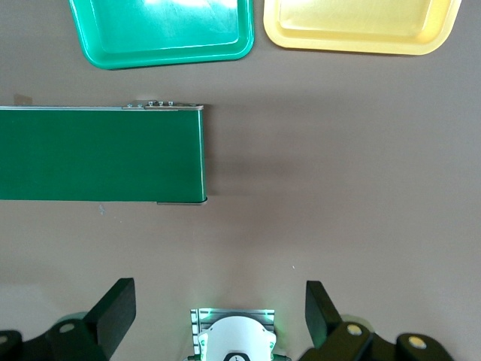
With columns numbered from the left edge, is the column shift that would bring the yellow tray at (386, 26) to the centre negative or positive? negative
If the robot turns its camera a little to the left, does the yellow tray at (386, 26) move toward the middle of the view? no
